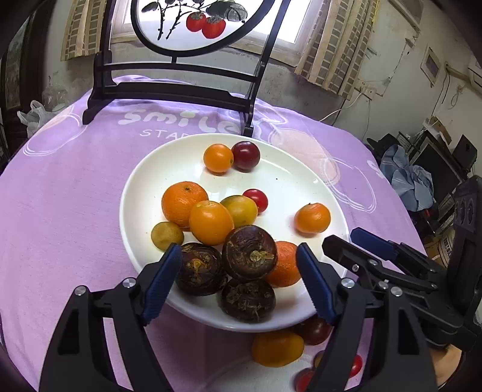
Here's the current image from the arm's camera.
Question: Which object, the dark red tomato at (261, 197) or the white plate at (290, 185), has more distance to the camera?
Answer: Looks like the white plate.

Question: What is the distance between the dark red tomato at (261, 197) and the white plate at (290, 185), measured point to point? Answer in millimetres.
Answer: About 85 millimetres.

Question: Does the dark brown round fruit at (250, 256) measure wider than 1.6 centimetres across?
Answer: Yes.

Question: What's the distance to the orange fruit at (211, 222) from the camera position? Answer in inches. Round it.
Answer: I'd estimate 5 inches.

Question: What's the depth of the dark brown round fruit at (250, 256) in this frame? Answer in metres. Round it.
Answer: I'd estimate 0.13 metres.

